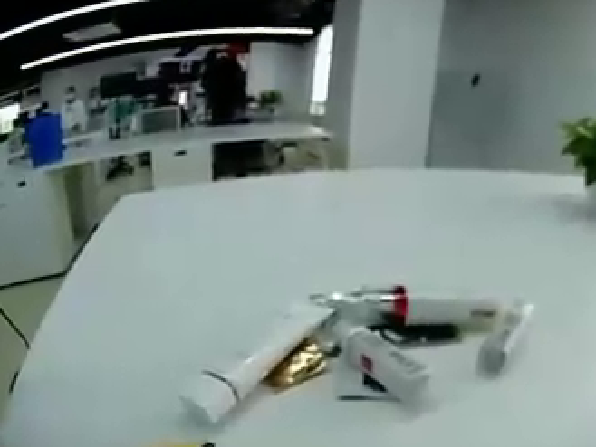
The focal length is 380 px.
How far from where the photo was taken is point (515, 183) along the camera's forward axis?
1178 millimetres

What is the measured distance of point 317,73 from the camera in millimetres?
5215

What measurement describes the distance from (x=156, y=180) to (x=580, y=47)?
296.6 cm

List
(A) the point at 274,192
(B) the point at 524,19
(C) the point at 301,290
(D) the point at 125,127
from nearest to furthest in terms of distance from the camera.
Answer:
(C) the point at 301,290 < (A) the point at 274,192 < (B) the point at 524,19 < (D) the point at 125,127

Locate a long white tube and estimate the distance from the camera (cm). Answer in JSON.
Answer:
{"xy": [245, 368], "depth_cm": 31.8}

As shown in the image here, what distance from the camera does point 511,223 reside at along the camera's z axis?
0.750 meters

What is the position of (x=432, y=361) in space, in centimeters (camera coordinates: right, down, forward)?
(12.9, 13.6, 34.4)

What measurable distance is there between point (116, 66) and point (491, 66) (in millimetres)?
4925

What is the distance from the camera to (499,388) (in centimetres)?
29.5

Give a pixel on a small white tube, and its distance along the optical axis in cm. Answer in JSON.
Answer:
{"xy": [500, 337], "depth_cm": 33.0}

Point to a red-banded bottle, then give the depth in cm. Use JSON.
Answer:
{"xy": [421, 310], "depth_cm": 38.9}

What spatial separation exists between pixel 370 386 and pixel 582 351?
25.0 cm

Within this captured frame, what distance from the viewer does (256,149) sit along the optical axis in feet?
11.233

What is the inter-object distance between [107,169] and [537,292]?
4.492 meters

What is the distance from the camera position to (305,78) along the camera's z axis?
5.523 m

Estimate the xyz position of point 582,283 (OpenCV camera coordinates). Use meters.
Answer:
(0.442, 0.084, 0.477)

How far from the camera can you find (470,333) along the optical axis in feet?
1.251

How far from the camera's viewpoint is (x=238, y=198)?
0.967 meters

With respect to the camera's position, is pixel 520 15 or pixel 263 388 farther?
pixel 520 15

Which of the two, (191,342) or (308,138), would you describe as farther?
(308,138)
